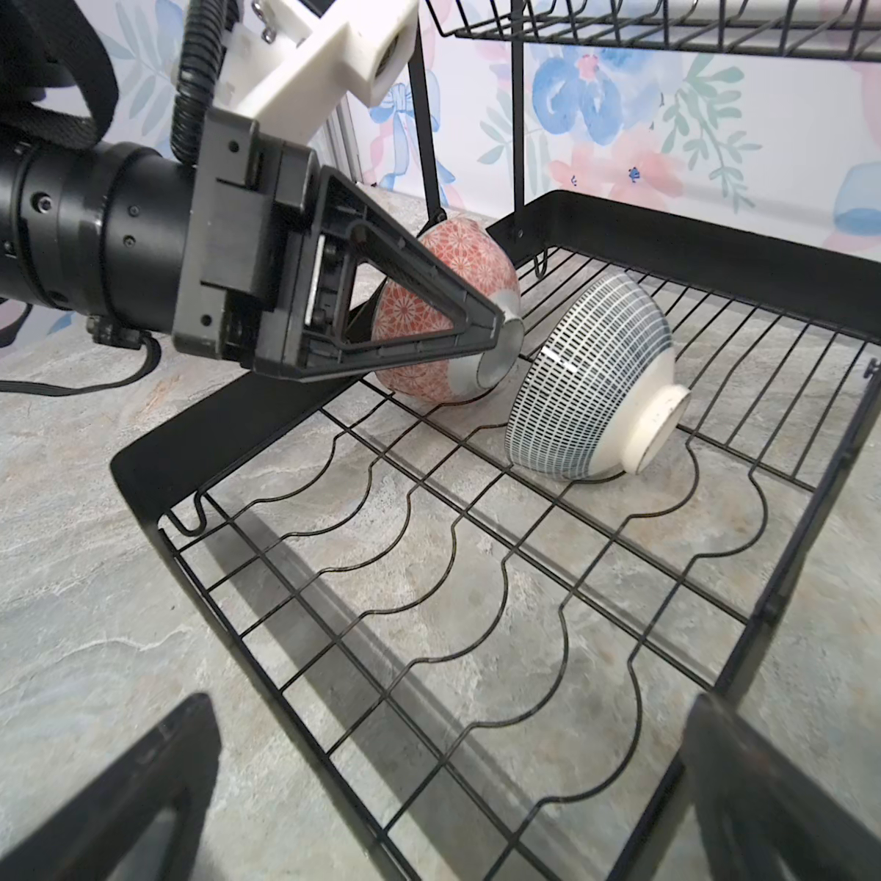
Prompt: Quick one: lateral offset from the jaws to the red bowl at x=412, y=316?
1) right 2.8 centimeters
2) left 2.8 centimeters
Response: 2) left 2.8 centimeters

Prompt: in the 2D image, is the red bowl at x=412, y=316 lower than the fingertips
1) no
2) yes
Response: 1) no

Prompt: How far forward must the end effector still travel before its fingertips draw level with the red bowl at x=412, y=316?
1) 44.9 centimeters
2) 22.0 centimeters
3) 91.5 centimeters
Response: 2) 22.0 centimeters

